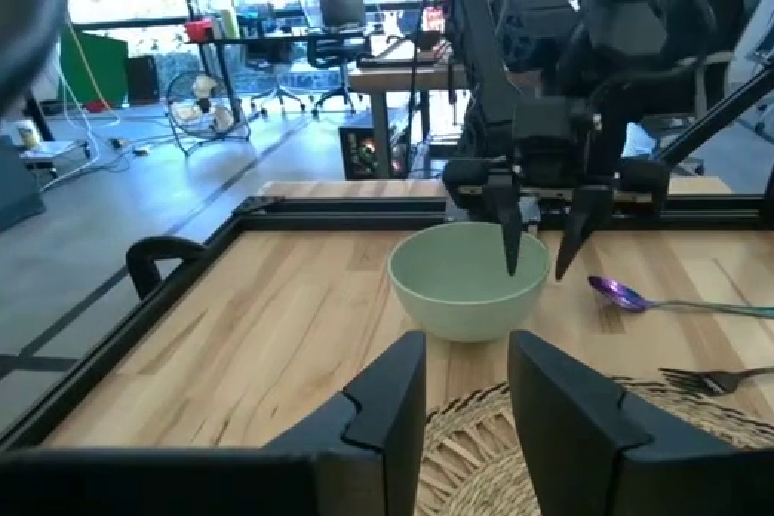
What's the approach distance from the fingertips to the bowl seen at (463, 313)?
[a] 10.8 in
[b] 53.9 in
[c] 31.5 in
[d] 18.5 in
a

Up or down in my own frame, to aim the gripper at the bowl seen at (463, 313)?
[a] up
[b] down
b

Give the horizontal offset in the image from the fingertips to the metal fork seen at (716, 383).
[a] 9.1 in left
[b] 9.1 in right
b

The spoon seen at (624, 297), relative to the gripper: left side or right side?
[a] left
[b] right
b

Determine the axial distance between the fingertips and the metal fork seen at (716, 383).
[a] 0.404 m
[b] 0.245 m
b

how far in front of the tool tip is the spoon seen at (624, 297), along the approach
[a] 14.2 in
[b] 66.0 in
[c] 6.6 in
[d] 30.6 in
a

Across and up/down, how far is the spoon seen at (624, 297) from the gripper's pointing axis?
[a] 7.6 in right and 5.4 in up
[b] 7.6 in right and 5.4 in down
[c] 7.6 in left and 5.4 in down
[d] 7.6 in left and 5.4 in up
b

